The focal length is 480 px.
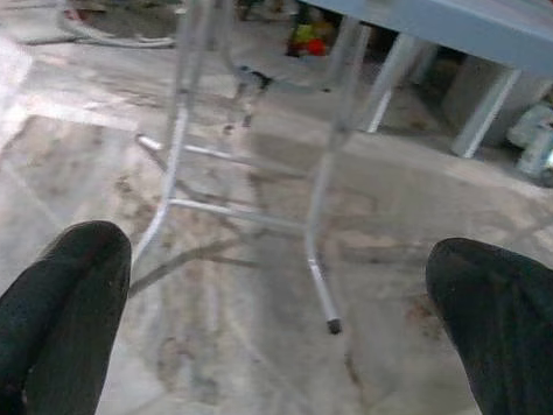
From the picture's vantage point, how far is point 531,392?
0.068m

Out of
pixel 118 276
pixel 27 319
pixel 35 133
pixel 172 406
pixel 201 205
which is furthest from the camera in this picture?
pixel 35 133

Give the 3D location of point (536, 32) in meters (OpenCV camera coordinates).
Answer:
(0.306, -0.207, 0.576)

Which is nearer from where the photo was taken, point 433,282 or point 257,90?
point 433,282

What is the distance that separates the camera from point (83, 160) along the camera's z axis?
4.060ft

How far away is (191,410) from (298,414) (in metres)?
0.207

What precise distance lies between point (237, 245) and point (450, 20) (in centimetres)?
77.2

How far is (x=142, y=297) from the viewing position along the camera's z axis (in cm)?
98.7

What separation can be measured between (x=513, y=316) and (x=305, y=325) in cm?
102.4

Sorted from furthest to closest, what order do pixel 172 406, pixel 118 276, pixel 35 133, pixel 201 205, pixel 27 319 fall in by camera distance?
pixel 35 133 > pixel 201 205 > pixel 172 406 > pixel 118 276 > pixel 27 319

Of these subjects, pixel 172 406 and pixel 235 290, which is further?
pixel 235 290

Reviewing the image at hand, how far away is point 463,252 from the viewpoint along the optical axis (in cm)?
9.0

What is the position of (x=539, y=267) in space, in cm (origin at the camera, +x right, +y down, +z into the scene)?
(4.3, 1.0, 7.8)

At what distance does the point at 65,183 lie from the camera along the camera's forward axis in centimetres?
115.9

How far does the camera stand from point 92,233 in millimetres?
88

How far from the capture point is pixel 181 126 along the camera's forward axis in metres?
0.980

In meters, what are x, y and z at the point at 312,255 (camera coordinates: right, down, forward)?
(0.081, 0.113, 1.101)

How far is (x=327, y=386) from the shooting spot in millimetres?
969

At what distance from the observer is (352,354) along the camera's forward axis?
1.049m

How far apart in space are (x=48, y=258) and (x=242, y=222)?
3.877 ft

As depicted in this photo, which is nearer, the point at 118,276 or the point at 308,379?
the point at 118,276

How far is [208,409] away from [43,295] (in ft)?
2.885

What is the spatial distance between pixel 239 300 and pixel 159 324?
0.640 feet
